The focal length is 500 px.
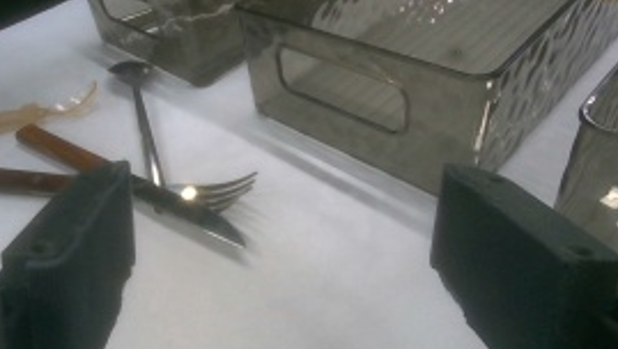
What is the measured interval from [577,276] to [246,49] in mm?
254

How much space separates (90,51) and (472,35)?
1.031 feet

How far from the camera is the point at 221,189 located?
0.278m

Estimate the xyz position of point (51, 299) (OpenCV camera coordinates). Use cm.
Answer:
(-3.4, 1.7, 6.2)

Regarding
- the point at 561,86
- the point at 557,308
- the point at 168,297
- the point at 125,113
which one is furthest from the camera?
the point at 125,113

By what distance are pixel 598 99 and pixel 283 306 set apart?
14.7 centimetres

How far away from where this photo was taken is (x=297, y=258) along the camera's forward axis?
0.801 feet

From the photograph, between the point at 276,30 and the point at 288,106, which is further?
the point at 288,106

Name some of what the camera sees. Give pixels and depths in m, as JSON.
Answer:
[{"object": "fork", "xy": [217, 191], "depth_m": 0.277}, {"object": "table", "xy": [304, 334], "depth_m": 0.214}]

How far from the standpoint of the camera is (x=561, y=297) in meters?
0.074

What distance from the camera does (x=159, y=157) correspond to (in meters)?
0.308

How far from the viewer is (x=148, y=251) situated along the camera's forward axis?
252 mm

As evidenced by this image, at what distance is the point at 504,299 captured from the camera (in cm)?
8.6

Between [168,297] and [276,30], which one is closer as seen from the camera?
[168,297]

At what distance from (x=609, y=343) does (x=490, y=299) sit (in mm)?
18

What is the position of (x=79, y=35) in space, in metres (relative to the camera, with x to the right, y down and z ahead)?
(-0.220, -0.133, 0.449)

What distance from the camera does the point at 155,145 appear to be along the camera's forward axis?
1.021 feet

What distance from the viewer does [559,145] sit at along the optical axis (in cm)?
29.0
